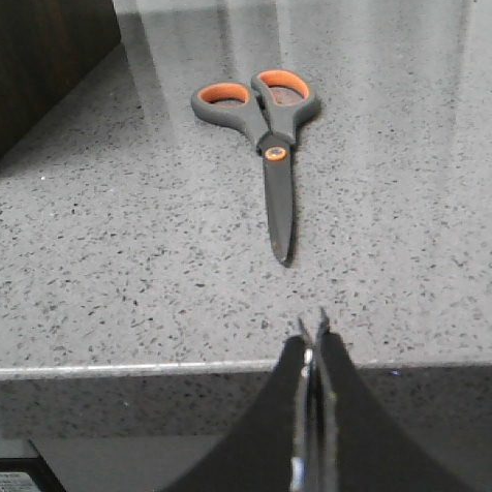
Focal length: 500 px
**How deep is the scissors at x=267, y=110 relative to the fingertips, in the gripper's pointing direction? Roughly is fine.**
approx. 9 inches

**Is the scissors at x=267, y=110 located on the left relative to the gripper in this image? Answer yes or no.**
yes

